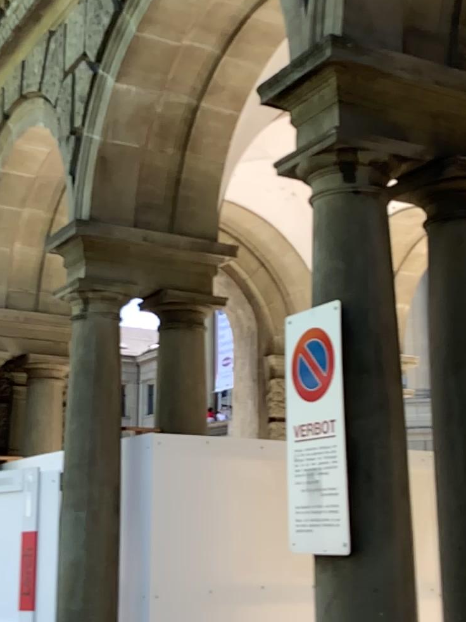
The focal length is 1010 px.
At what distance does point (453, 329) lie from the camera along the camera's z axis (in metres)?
4.66

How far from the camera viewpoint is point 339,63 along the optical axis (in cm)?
442

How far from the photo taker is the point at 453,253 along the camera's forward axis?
470cm

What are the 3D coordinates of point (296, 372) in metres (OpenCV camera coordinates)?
(0.27, 0.25, 4.23)

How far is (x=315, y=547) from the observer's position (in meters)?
4.05

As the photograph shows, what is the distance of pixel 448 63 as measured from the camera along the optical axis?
4.80 m

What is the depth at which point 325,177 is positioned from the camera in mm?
4435

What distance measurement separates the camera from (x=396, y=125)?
460 cm

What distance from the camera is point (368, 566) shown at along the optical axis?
3.99m

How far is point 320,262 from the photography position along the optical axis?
439 centimetres
